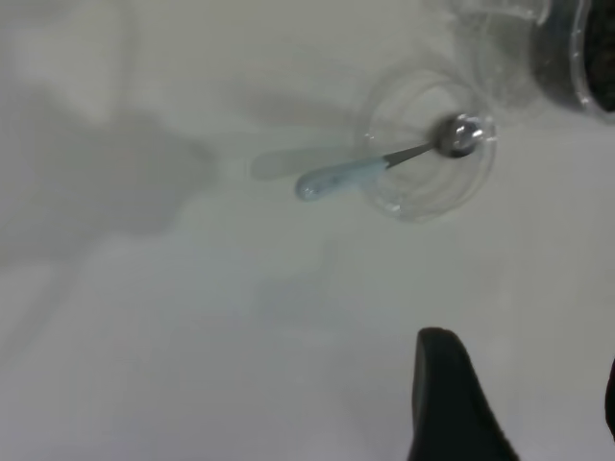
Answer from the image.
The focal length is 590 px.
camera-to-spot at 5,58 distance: 244mm
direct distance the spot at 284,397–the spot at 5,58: 222mm
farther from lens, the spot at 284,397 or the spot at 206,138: the spot at 284,397
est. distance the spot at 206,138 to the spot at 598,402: 399mm
